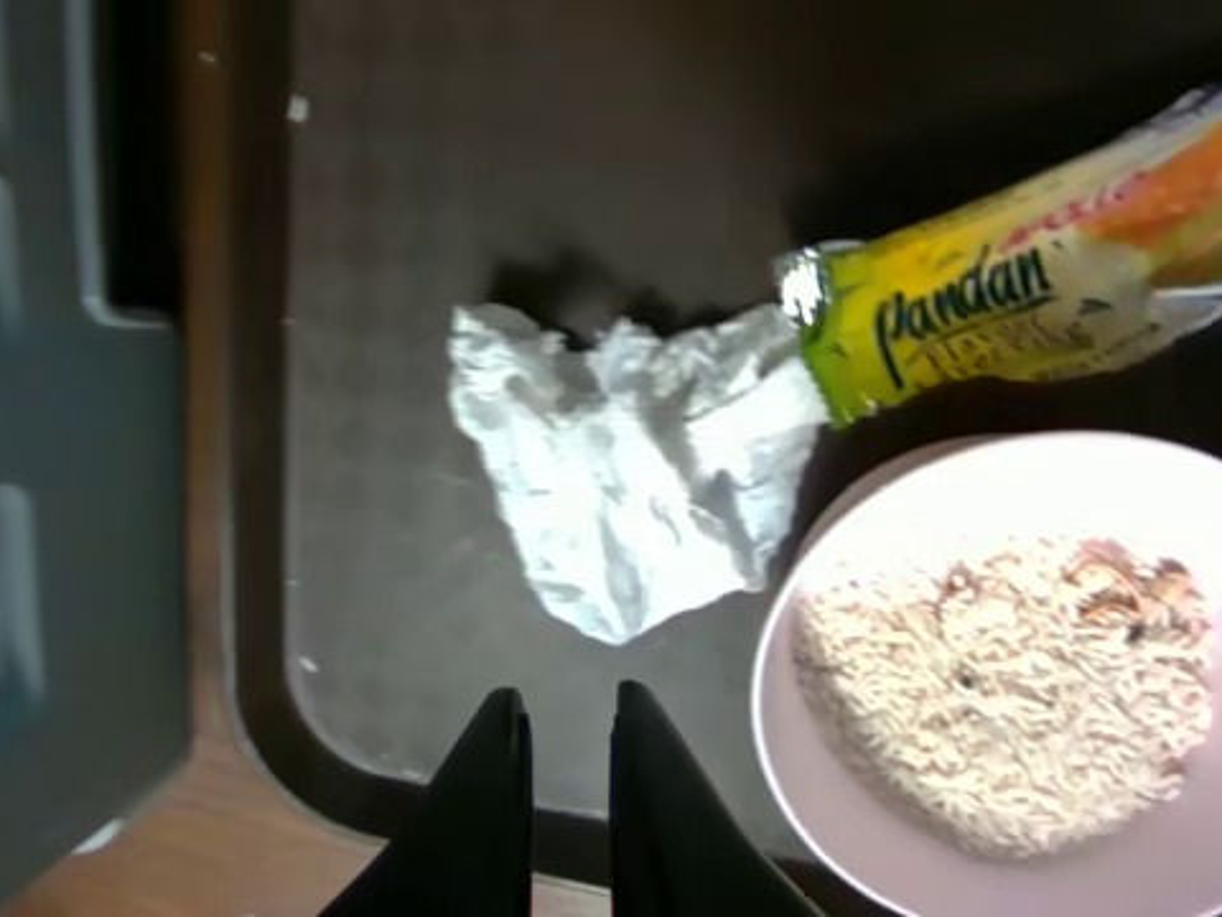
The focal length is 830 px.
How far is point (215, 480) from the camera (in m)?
0.245
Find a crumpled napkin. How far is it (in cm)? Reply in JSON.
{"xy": [635, 472], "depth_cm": 19.8}
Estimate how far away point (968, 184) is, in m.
0.192
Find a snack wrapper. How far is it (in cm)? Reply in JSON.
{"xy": [1070, 268], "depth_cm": 18.0}
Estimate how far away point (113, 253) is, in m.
0.220
